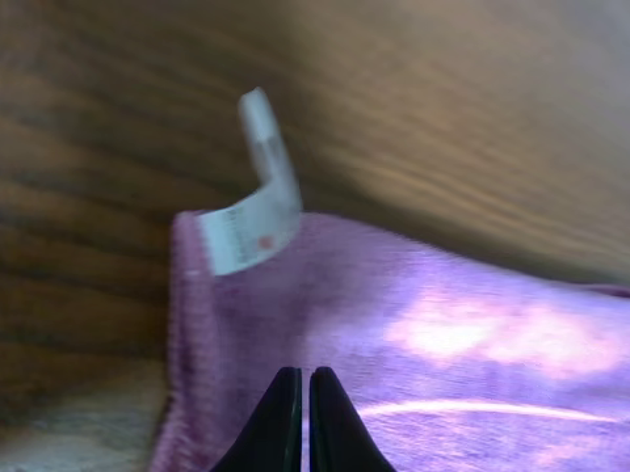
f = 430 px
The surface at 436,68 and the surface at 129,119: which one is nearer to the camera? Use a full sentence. Looking at the surface at 436,68 and the surface at 129,119, what sits nearer the lens is the surface at 129,119.
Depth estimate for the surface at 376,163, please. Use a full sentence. The picture puts the surface at 376,163 at a depth of 5.9 inches.
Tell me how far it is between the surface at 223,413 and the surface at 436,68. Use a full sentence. The straight-line distance between the surface at 223,413 and the surface at 436,68 is 5.6 inches.
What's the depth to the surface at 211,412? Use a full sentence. The surface at 211,412 appears at a camera distance of 4.5 inches.
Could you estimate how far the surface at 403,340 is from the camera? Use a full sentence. The distance from the camera to the surface at 403,340 is 5.7 inches.
